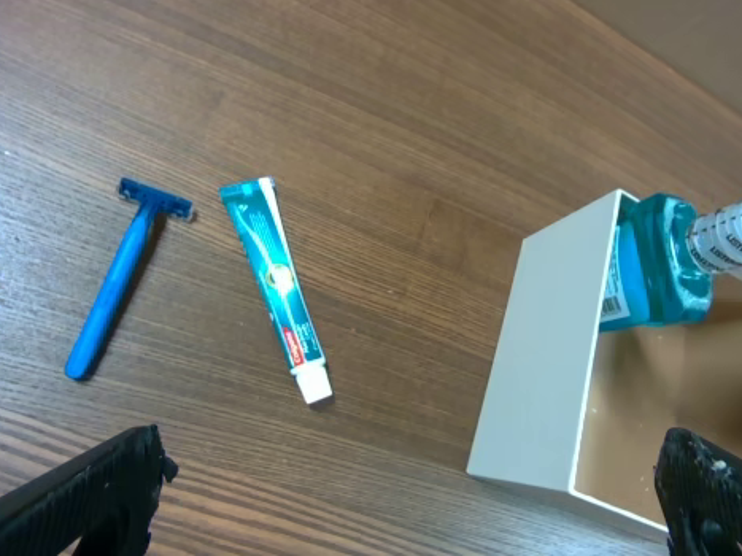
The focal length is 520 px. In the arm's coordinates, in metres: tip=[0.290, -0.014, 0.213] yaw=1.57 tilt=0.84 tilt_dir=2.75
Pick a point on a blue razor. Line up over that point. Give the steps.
Blue razor: pixel (159, 204)
Where the gripper would land: (254, 438)
Offset right in the image ≈ -0.066 m
Offset up in the image ≈ 0.129 m
Image right, in the arm's axes = (cos(yaw), sin(yaw)) = (cos(1.57), sin(1.57)) = (0.001, 1.000)
Image up, in the arm's axes = (-sin(yaw), cos(yaw)) = (-1.000, 0.001)
Move = offset right × image right + offset up × image up = -0.066 × (0.001, 1.000) + 0.129 × (-1.000, 0.001) = (-0.129, -0.066) m
Goal = tip + move = (0.290, -0.014) + (-0.129, -0.066) = (0.161, -0.080) m
Length of the move = √((-0.129)² + (-0.066)²) = 0.145 m
Lined up already (within 0.02 m)? 0.145 ≥ 0.02, so no
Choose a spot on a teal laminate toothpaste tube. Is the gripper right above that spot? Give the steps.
Teal laminate toothpaste tube: pixel (247, 197)
Where the gripper would land: (254, 438)
Offset right in the image ≈ -0.019 m
Offset up in the image ≈ 0.142 m
Image right, in the arm's axes = (cos(yaw), sin(yaw)) = (cos(1.57), sin(1.57)) = (0.001, 1.000)
Image up, in the arm's axes = (-sin(yaw), cos(yaw)) = (-1.000, 0.001)
Move = offset right × image right + offset up × image up = -0.019 × (0.001, 1.000) + 0.142 × (-1.000, 0.001) = (-0.142, -0.019) m
Goal = tip + move = (0.290, -0.014) + (-0.142, -0.019) = (0.148, -0.033) m
Length of the move = √((-0.142)² + (-0.019)²) = 0.143 m
Lined up (within 0.02 m)? 0.143 ≥ 0.02, so no
